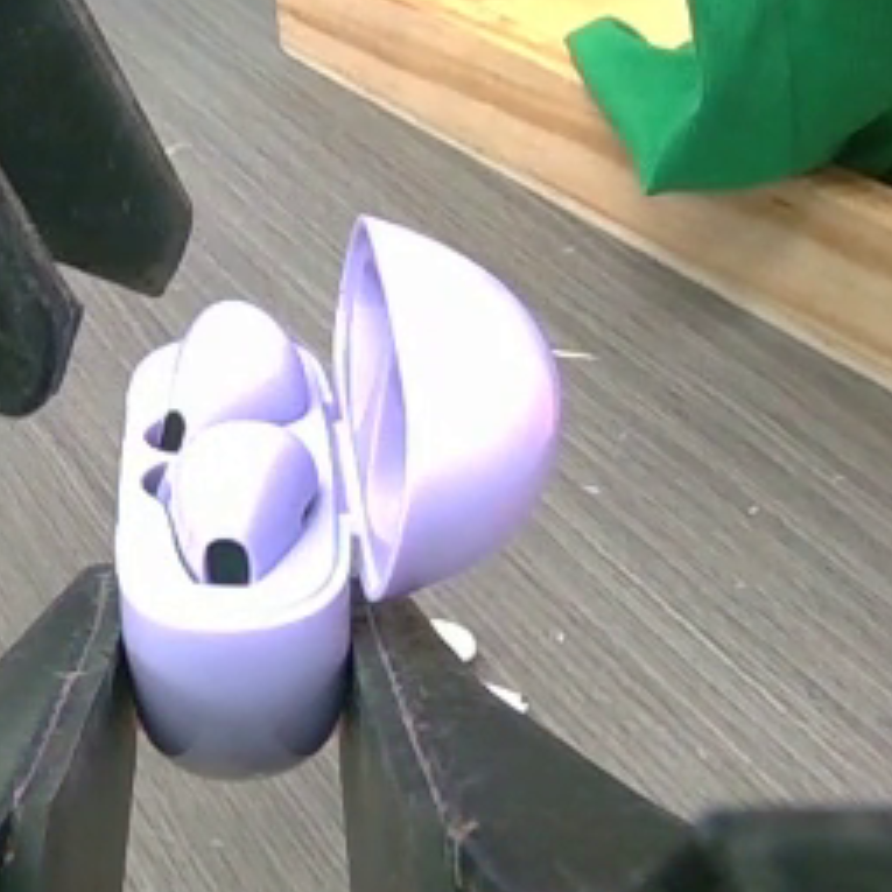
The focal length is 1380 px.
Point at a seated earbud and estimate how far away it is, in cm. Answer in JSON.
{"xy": [243, 480], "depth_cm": 11.5}
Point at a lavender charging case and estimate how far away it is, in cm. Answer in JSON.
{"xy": [428, 439], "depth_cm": 11.1}
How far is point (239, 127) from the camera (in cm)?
53.9
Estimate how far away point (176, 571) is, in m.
0.115
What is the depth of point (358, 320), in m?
0.132
